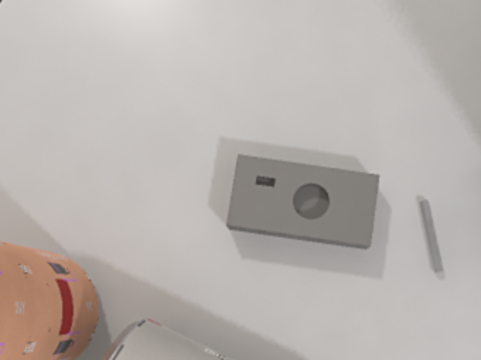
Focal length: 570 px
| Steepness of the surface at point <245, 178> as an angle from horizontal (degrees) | 0 degrees |
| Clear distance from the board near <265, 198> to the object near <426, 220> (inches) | 1 inch |
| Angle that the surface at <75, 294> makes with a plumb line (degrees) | 0 degrees |
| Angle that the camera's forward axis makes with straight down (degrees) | 13 degrees |
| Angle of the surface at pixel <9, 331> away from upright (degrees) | 0 degrees |
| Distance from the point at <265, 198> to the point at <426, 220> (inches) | 4 inches |
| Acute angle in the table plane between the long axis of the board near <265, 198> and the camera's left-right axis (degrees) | 9 degrees |
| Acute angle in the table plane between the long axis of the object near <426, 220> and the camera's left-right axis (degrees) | 81 degrees |
